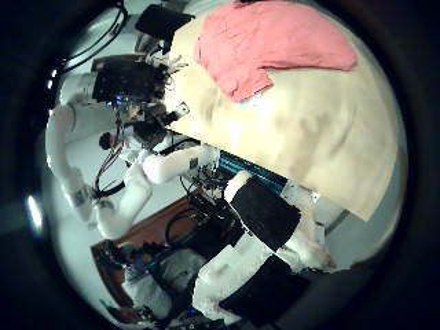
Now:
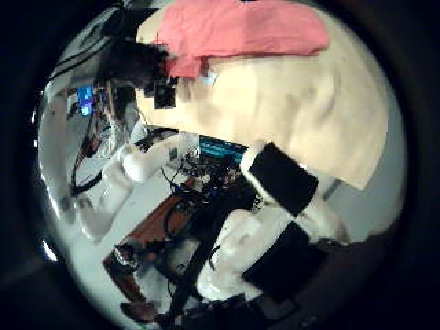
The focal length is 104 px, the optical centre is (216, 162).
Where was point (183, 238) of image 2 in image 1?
[182, 247]
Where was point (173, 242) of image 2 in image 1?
[171, 250]
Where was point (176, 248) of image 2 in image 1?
[173, 256]
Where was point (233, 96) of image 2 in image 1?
[260, 119]
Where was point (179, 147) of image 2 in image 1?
[200, 158]
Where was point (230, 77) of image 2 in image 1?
[259, 100]
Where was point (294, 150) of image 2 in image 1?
[311, 177]
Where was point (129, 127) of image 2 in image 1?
hidden
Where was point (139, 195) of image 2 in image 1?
hidden
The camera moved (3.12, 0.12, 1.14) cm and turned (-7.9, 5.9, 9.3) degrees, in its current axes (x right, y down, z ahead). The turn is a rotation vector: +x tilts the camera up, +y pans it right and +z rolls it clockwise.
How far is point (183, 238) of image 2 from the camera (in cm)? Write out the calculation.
Same point in image 1: (182, 247)
Lens distortion: too large to triangulate
Depth ~ 53.4 cm
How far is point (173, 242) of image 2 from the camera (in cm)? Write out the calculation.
Same point in image 1: (171, 250)
Lens distortion: too large to triangulate
Depth ~ 50.3 cm
